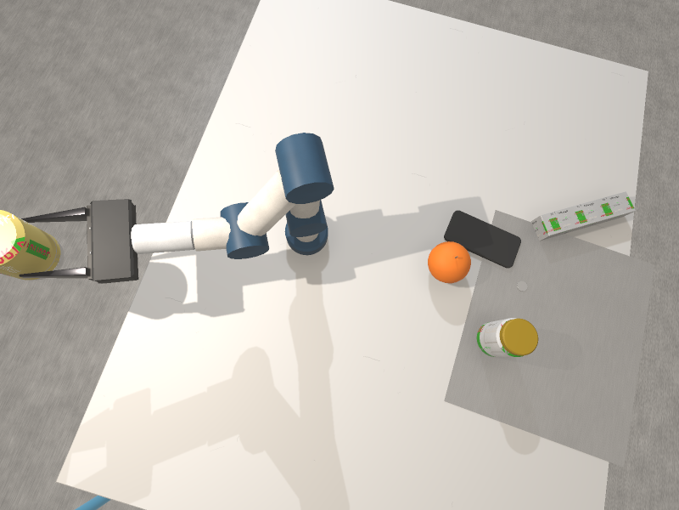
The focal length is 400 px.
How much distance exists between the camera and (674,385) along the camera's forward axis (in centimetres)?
135.1

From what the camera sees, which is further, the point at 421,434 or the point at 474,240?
the point at 474,240

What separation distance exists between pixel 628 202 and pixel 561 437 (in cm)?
46.5

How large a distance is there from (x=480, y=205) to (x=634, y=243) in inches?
41.58

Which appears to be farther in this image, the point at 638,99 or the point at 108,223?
the point at 638,99

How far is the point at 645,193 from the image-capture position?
152.6 cm

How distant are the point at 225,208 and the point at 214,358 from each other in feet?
0.95

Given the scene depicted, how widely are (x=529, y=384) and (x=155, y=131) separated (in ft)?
4.84

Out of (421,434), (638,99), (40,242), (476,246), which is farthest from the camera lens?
(638,99)

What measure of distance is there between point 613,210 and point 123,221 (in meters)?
0.86

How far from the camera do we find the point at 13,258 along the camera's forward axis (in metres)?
0.47

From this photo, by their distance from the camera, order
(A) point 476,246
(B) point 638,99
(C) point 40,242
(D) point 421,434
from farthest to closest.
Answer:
(B) point 638,99, (A) point 476,246, (D) point 421,434, (C) point 40,242

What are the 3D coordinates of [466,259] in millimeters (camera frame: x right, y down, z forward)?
(225, 8, 702)

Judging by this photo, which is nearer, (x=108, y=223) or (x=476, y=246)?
(x=108, y=223)

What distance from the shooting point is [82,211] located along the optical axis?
0.53 metres

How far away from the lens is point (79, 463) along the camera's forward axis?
0.65 meters

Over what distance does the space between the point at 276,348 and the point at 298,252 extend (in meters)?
0.18

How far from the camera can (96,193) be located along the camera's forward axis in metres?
1.42

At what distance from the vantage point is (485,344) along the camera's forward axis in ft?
2.28

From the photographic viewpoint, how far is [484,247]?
0.77 metres

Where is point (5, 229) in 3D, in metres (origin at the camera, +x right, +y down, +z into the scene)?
(-0.397, -0.031, 0.469)

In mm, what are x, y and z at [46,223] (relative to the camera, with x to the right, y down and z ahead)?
(-1031, -112, 1389)

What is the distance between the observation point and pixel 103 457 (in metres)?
0.66
